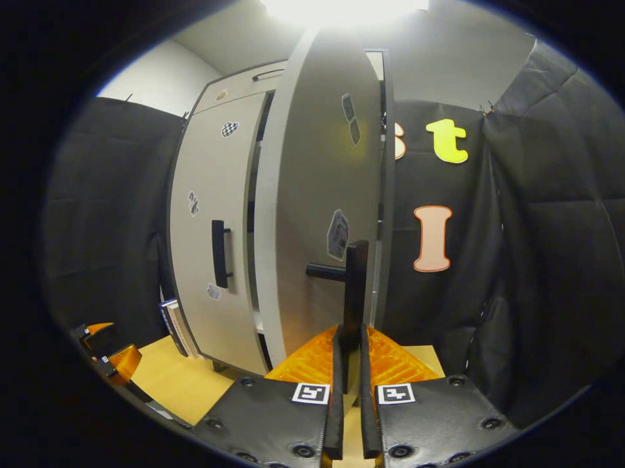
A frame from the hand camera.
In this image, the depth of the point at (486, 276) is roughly 23.9 centimetres.
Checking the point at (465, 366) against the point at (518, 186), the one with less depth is the point at (518, 186).
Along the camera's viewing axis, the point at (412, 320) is 29.4 centimetres out.
